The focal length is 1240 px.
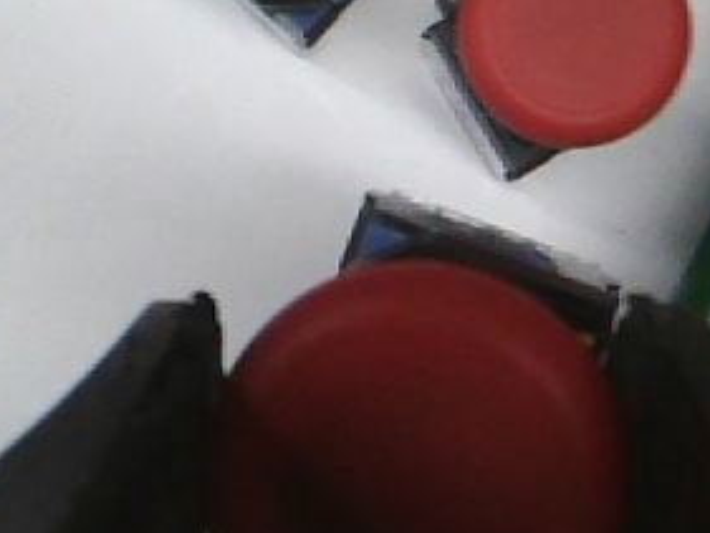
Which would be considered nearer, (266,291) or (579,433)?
(579,433)

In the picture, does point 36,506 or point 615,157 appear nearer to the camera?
point 36,506

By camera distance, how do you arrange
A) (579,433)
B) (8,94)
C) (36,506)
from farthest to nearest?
(8,94), (579,433), (36,506)

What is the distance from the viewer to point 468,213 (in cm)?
27.1

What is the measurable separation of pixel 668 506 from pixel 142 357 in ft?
0.156

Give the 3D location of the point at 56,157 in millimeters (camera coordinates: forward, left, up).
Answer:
(269, 64, 24)

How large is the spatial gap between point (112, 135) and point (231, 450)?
16.2cm

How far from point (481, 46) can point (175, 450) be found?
10.4cm

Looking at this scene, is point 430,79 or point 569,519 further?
point 430,79

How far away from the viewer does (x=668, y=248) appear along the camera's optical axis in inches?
10.68

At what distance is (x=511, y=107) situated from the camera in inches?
7.69

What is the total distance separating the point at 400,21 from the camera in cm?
26.9

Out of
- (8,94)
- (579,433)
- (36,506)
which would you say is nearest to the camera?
(36,506)

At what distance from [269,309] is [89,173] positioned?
4.8 centimetres

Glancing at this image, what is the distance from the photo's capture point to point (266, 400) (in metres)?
0.118

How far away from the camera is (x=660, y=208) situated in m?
0.271

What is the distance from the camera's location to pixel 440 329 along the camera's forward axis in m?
0.115

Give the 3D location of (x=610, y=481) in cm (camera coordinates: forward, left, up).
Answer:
(11.6, -2.3, -1.9)

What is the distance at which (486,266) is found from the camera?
146 mm

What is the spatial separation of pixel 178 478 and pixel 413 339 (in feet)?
0.078

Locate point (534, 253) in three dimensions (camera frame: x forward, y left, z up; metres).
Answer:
(0.149, -0.022, 0.001)

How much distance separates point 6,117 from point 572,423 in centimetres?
18.7

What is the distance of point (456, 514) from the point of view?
115mm
